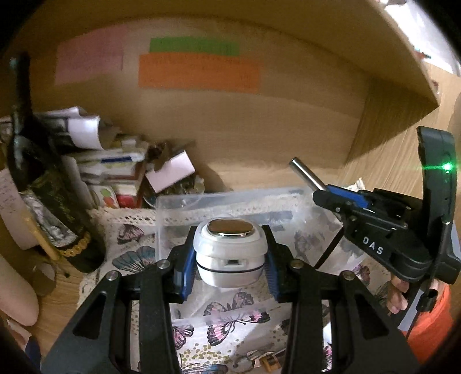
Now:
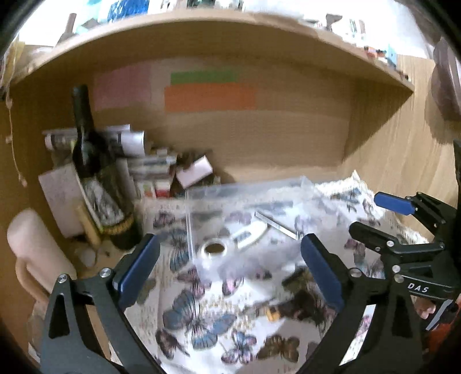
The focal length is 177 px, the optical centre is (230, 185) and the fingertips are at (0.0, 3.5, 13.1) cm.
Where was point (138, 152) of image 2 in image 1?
[93, 145]
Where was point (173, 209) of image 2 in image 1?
[141, 220]
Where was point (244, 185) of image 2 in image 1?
[233, 192]
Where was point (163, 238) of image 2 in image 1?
[128, 259]
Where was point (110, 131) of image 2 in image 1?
[55, 116]
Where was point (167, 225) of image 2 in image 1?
[134, 241]
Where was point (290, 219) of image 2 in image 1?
[289, 236]
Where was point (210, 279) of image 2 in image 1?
[191, 323]
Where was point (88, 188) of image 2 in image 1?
[26, 204]
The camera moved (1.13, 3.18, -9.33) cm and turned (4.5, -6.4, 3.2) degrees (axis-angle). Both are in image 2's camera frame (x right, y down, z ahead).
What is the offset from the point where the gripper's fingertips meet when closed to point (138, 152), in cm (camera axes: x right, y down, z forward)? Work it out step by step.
In image 1: (93, 145)
Lens distortion: too large to triangulate
Depth ≈ 27.8 cm
Right of the camera ≈ -16.2 cm
Down from the camera ≈ -5.7 cm
Offset = (right, down, depth) − fingertips = (-16.2, -5.7, 27.8) − (0.0, 3.5, 13.1) = (-16.2, -9.2, 14.7) cm
Between the fingers? no
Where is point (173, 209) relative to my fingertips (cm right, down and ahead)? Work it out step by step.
In image 1: (141, 220)
Lens distortion: too large to triangulate
Depth ≈ 34.1 cm
Right of the camera ≈ -11.5 cm
Down from the camera ≈ 4.8 cm
Offset = (right, down, depth) − fingertips = (-11.5, 4.8, 34.1) − (0.0, 3.5, 13.1) = (-11.5, 1.3, 21.0) cm
Between the fingers? no
